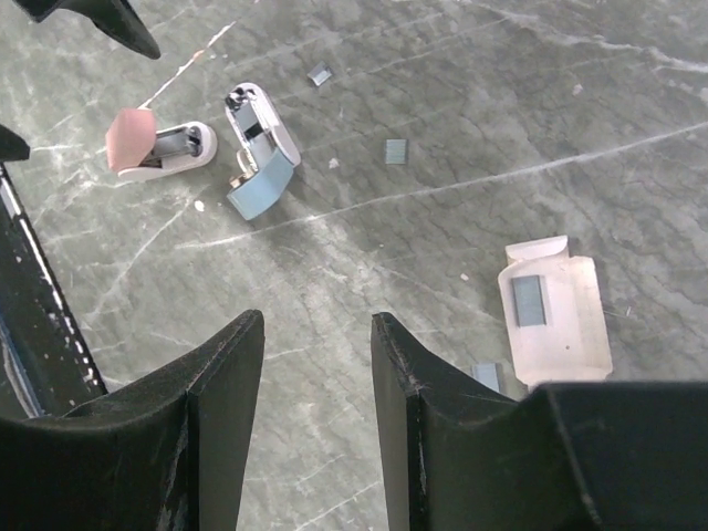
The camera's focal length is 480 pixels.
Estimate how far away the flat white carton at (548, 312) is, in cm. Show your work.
True size ~ 4.3 cm
Endpoints: (506, 321), (601, 303)
Apparent size = sqrt((601 - 506)**2 + (321 - 303)**2) = 97 px
Distance from the camera = focal length * true size / apparent size = 480 * 4.3 / 97 = 21.3 cm
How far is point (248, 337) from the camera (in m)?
0.124
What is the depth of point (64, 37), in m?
0.353
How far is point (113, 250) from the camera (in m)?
0.337
